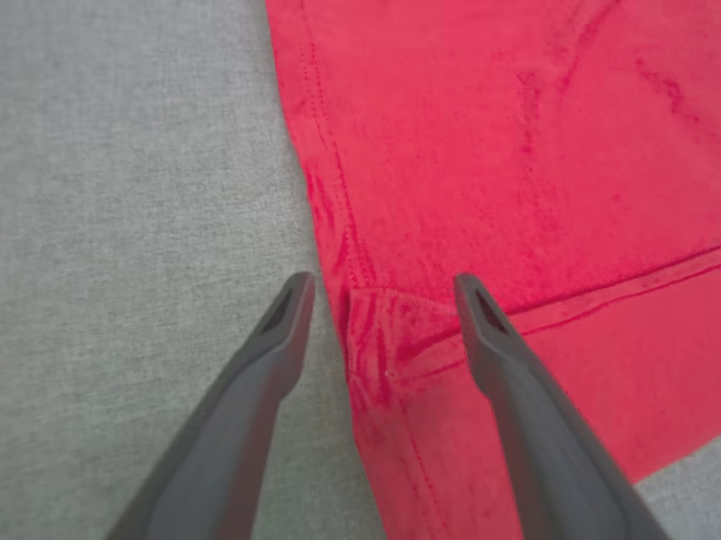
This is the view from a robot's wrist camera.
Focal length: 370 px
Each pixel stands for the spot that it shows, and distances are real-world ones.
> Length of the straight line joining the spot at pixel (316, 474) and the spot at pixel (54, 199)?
13.4 cm
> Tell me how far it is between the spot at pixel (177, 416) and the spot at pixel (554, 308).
13.9 cm
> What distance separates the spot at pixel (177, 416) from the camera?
12.5 cm
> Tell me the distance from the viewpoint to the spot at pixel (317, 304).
13.5 cm
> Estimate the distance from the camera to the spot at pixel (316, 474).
12.4 cm
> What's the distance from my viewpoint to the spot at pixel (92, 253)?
13.5 cm
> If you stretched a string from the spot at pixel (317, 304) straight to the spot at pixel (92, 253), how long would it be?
7.9 cm
